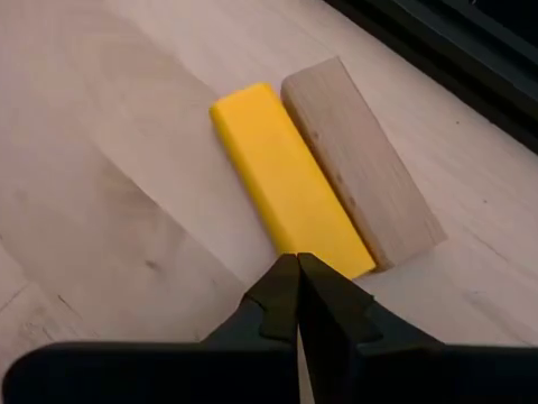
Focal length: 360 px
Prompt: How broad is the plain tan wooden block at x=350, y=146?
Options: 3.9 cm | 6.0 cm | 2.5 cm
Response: 2.5 cm

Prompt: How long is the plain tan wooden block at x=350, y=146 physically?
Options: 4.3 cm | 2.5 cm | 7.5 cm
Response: 7.5 cm

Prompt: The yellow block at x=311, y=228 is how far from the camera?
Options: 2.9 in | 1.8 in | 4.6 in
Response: 4.6 in

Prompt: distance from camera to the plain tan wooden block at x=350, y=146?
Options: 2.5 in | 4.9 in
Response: 4.9 in

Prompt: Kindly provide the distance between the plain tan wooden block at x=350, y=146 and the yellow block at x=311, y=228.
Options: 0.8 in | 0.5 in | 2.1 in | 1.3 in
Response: 1.3 in

